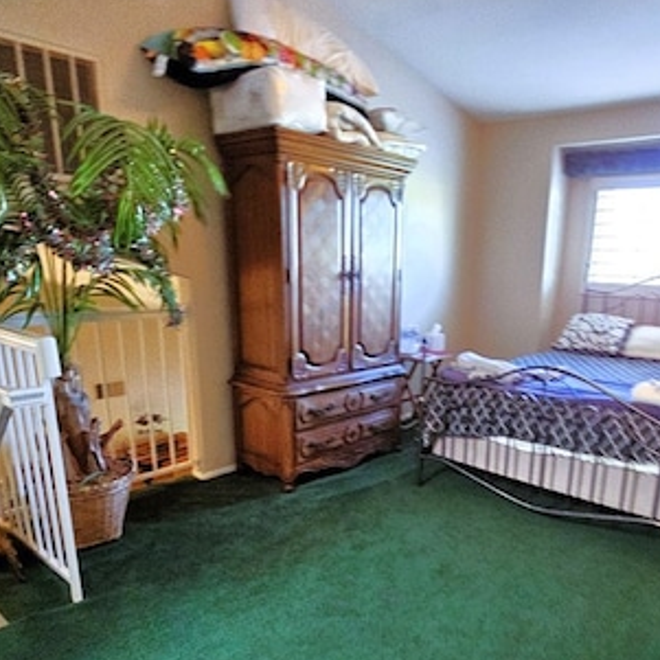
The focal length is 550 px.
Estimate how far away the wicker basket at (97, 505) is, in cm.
237.7
